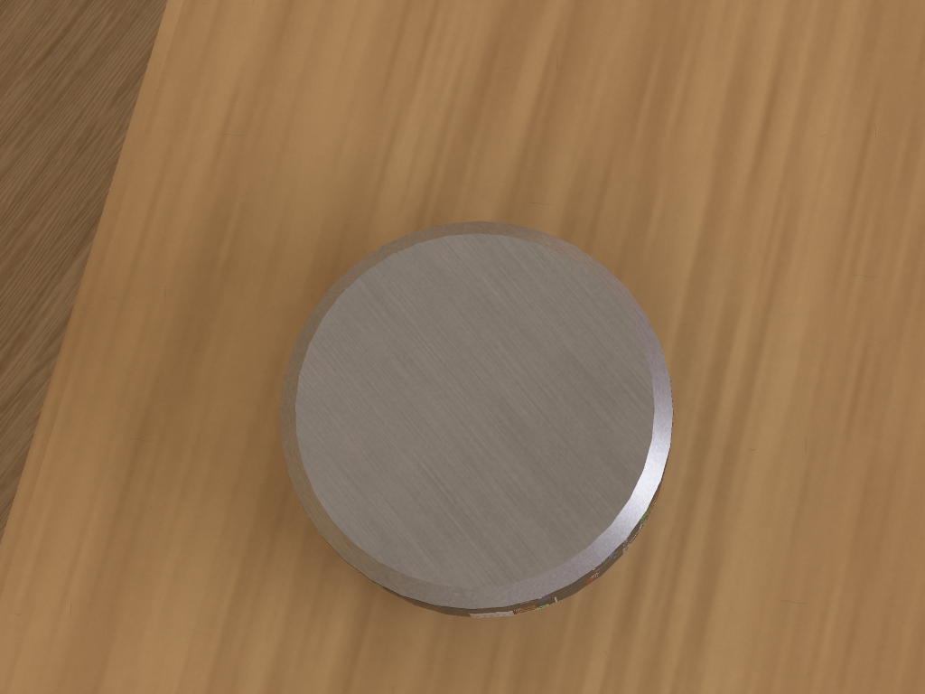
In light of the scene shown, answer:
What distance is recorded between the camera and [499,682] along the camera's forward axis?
15.85 inches

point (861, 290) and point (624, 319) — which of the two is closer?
point (624, 319)

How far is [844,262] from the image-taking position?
16.44 inches

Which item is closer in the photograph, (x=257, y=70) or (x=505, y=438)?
(x=505, y=438)

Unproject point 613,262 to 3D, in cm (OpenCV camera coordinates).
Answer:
(3.6, -2.0, 42.2)

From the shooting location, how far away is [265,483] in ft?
1.368

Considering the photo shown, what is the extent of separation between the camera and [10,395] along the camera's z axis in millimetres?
1968

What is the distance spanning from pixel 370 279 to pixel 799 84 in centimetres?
11.8

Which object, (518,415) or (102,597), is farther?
(102,597)

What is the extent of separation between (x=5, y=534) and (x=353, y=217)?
111 mm

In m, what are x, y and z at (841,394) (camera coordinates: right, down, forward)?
(0.087, 0.011, 0.411)

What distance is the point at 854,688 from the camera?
0.396 metres

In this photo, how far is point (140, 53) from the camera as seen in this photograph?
6.708 ft

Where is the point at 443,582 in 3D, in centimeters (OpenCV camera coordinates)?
(-0.4, 4.9, 37.4)

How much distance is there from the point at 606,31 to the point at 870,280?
8.8 cm

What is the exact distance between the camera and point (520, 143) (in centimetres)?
43.0

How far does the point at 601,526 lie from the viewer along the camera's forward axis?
14.71 inches

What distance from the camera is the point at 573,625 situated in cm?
40.4

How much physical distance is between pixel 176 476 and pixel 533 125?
0.119 meters

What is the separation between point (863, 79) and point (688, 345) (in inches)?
3.05
